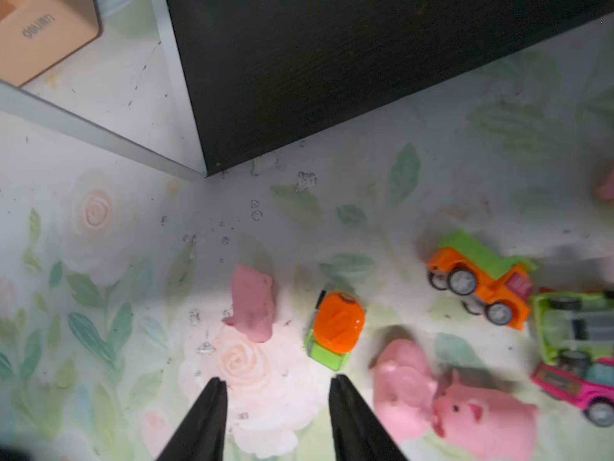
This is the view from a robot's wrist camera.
Question: Would moving the pig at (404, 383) a bit to the left, as the camera sees it, bring it sideways closer to the pink truck?
Answer: no

Question: To crop this photo so the pig is cut out but the pink truck stays in, which side should be trimmed: right or left?
Answer: left

